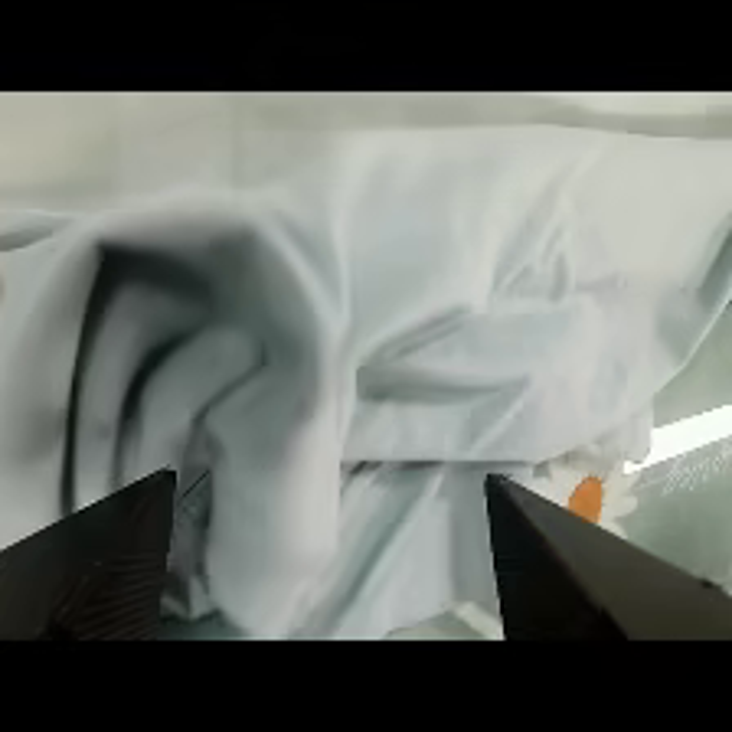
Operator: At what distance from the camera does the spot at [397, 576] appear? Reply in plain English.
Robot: The camera is separated from the spot at [397, 576] by 14.2 inches.
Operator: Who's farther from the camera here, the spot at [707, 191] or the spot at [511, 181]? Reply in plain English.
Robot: Ranking the spot at [707, 191] and the spot at [511, 181] by depth, the farther comes out as the spot at [707, 191].
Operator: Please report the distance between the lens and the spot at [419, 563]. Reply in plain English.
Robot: The scene depth at the spot at [419, 563] is 14.5 inches.
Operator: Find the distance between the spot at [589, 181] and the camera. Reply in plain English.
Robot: The distance between the lens and the spot at [589, 181] is 15.3 inches.
